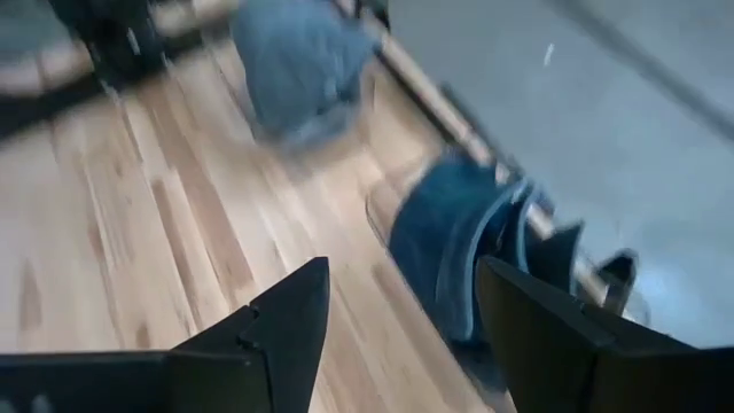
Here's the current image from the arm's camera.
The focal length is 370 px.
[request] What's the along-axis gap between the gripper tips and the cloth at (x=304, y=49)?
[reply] Approx. 396 millimeters.
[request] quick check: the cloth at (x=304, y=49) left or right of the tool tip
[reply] It's left for the cloth at (x=304, y=49).
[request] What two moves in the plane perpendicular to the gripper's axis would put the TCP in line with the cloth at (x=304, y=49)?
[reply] The gripper should go 97 millimeters to the left and 77 millimeters up.
